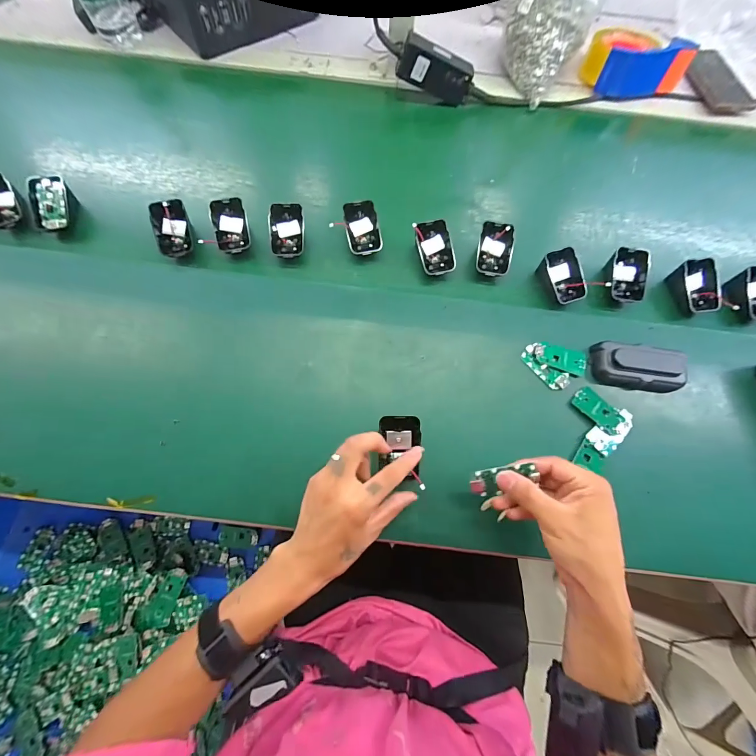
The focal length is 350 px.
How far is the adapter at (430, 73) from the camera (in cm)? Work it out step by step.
Endpoints: (401, 52), (470, 89)
Physical size ≈ 12.1 cm
Size in the image = √((470 − 401)² + (89 − 52)²) = 78 px
Distance = focal length × physical size ÷ size in the image = 350 × 12.1 ÷ 78 = 54.3 cm
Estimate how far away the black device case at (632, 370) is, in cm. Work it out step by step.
Endpoints: (588, 361), (687, 373)
Physical size ≈ 11.9 cm
Size in the image = √((687 − 588)² + (373 − 361)²) = 100 px
Distance = focal length × physical size ÷ size in the image = 350 × 11.9 ÷ 100 = 41.6 cm
